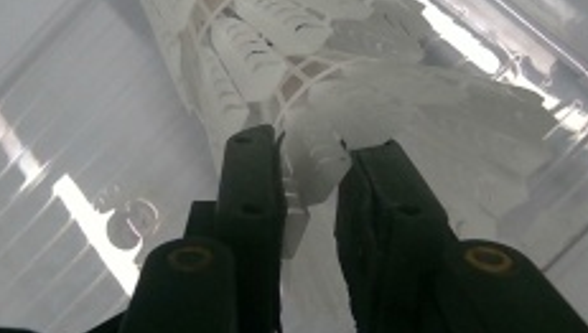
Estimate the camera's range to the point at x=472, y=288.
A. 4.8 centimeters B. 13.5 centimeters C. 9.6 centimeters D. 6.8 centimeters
D

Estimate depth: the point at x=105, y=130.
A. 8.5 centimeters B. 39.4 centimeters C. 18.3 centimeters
C

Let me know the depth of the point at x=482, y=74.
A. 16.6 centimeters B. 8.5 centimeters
A

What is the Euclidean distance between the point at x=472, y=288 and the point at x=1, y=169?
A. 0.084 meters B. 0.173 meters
B

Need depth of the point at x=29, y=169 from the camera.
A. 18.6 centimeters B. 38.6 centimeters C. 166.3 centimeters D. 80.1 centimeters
A

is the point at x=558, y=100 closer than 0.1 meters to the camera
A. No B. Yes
A

